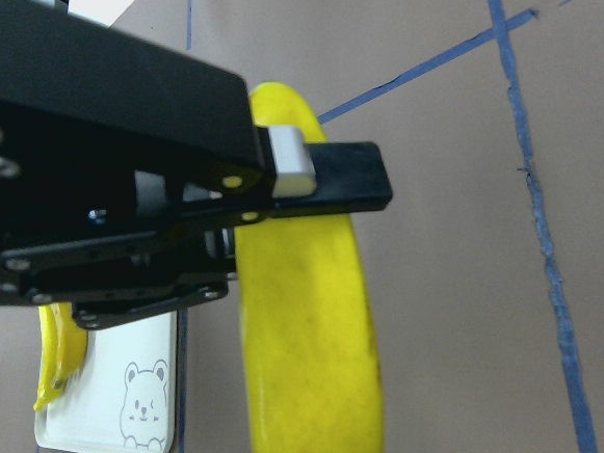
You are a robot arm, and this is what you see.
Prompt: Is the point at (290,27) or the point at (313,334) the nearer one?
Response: The point at (313,334)

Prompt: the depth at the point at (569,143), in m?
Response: ~0.300 m

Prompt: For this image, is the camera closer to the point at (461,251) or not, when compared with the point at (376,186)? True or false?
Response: False

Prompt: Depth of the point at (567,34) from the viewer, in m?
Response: ~0.312 m

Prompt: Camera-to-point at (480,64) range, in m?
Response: ~0.351 m

